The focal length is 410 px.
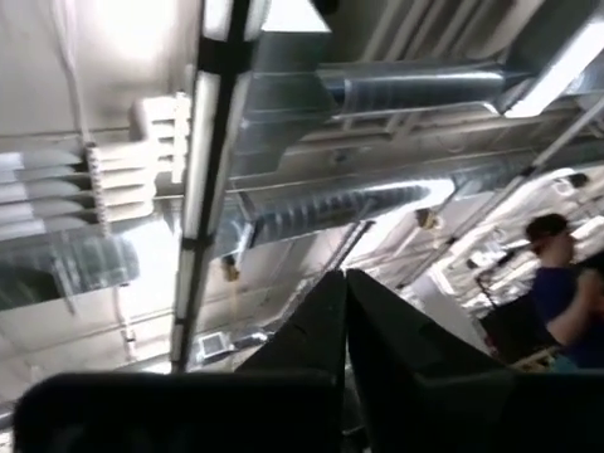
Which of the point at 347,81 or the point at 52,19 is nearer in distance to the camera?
the point at 52,19

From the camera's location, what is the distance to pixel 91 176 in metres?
2.097

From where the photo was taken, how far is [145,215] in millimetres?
2690

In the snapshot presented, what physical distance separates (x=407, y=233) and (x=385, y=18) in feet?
11.763

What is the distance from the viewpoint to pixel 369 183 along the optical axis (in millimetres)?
3722

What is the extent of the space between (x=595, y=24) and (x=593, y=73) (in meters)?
0.785

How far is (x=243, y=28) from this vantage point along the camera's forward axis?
49.54 inches

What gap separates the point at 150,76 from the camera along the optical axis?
81.74 inches

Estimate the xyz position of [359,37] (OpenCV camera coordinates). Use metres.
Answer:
(0.337, -1.113, 2.380)

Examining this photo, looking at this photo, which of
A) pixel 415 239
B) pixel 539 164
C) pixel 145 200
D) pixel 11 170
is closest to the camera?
pixel 11 170

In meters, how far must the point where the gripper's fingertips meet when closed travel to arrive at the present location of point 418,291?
5.870

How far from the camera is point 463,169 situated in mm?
4126

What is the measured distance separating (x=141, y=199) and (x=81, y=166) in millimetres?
407

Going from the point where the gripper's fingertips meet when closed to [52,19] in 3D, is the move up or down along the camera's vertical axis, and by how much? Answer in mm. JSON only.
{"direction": "up", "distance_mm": 866}

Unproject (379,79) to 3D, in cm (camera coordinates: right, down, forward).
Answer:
(43.1, -81.6, 225.8)

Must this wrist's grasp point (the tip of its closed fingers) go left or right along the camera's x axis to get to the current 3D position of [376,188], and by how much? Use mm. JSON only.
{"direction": "right", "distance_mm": 672}

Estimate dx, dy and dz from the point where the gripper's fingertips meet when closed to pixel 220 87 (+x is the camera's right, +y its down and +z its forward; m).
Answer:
(-0.294, -0.504, 1.312)

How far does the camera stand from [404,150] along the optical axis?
3.887 m

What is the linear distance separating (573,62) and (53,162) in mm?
3353

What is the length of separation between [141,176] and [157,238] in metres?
0.680

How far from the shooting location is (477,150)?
4.386 meters

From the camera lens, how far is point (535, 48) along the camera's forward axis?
2.789m

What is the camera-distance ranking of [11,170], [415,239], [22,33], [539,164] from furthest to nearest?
[415,239]
[539,164]
[11,170]
[22,33]

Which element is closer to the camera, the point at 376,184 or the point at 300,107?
the point at 300,107

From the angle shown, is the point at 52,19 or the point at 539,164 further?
the point at 539,164

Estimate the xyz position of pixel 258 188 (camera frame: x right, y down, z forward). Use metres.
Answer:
(-0.361, -0.321, 3.404)

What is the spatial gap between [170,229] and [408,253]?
3.764 metres
